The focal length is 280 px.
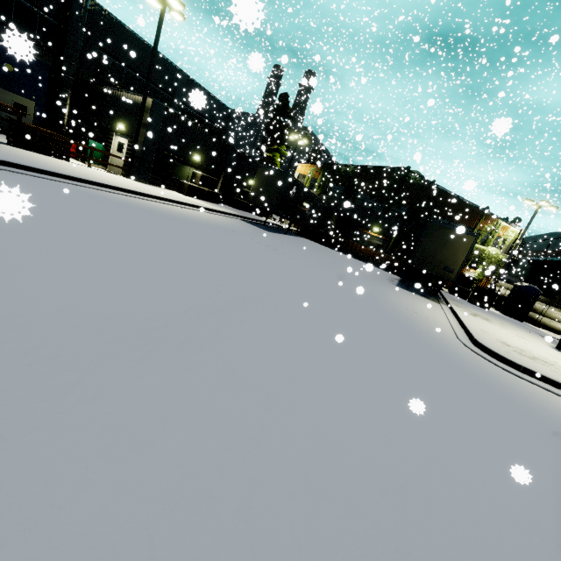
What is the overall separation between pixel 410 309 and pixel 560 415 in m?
5.64

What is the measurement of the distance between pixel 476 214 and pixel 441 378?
93.6ft

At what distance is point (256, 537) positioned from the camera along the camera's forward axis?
1803mm

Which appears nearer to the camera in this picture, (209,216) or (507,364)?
(507,364)

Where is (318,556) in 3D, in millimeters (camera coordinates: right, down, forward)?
(249, 1799, 1830)

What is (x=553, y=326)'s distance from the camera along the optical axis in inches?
914

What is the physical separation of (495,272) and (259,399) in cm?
3192

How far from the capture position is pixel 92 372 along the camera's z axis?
2586 mm

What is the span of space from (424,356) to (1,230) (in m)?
8.62

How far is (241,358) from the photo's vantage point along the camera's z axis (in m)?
3.68

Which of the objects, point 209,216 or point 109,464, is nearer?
point 109,464

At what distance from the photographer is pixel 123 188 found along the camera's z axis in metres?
13.0

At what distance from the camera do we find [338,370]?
433 centimetres

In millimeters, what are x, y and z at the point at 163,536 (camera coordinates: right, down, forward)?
(-685, 1496, 1643)

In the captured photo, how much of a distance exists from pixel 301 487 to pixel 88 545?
1.43 m

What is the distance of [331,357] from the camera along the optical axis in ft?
15.4

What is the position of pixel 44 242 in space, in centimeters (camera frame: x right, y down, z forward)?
(-414, -67, 492)

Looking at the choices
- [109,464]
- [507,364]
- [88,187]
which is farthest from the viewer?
[88,187]

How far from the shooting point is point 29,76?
1786cm

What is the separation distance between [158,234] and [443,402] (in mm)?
8026

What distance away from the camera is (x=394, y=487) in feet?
8.44

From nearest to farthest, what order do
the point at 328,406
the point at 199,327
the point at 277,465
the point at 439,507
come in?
the point at 277,465 < the point at 439,507 < the point at 328,406 < the point at 199,327

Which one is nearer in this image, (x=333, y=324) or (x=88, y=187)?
(x=333, y=324)
